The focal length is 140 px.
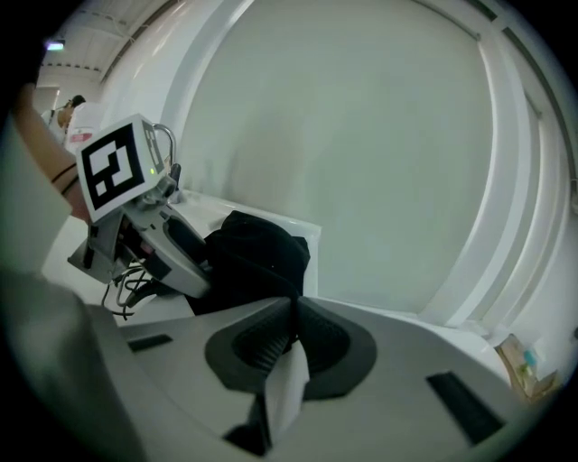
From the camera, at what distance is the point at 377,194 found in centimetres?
44.7

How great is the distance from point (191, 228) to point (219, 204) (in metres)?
0.28

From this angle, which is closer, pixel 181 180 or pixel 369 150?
pixel 369 150

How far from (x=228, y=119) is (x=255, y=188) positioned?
0.32 meters

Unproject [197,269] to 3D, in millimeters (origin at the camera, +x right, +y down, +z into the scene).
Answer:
(-94, 40, 118)

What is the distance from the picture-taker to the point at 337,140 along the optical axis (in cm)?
41.5

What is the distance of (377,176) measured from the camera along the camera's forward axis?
0.43m

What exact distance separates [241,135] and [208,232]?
0.40 meters

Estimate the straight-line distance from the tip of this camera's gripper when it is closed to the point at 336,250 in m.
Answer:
0.47

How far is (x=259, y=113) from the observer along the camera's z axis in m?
0.42

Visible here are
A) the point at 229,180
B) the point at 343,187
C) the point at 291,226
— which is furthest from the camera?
the point at 229,180

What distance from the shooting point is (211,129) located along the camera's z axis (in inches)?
18.45

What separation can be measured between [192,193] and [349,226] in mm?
593

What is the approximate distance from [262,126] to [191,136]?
1.220 feet

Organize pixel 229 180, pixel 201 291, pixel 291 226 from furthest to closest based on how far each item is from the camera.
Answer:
pixel 229 180, pixel 291 226, pixel 201 291

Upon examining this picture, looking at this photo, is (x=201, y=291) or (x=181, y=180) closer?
(x=201, y=291)

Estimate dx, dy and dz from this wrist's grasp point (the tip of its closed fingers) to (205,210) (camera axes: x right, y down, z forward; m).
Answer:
(-0.270, -0.114, 0.291)

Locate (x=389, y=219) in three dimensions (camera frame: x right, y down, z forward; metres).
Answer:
(0.385, -0.038, 0.465)

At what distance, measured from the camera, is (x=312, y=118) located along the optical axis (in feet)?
1.32

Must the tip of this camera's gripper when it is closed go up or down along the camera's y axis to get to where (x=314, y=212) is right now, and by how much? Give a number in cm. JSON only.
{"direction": "up", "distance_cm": 11.8}

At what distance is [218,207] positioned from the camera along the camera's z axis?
16.24 inches

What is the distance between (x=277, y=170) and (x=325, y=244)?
34.6 centimetres

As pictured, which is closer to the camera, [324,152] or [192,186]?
[324,152]

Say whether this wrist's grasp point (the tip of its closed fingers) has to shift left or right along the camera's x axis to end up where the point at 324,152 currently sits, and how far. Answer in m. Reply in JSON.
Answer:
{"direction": "right", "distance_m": 0.125}

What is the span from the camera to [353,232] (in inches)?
19.90

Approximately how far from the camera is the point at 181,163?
0.54 m

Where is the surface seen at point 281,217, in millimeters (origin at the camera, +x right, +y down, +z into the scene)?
(-30, -36, 420)
